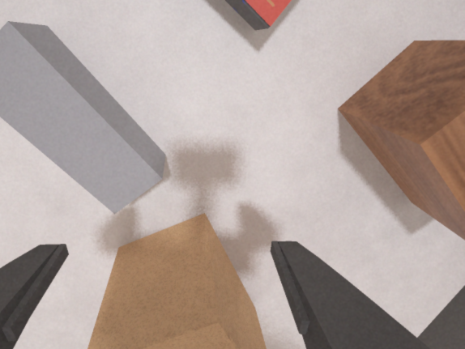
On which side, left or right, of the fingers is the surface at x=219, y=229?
Looks like right.
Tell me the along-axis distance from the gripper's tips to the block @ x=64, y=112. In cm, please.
Something like 5.4 centimeters.
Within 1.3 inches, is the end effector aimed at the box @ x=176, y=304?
no
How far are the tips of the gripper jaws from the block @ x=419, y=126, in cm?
Estimated at 11.9 centimeters.
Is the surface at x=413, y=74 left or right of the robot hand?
Right, that's it.
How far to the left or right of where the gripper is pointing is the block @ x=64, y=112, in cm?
My estimate is 5.3 centimeters left.
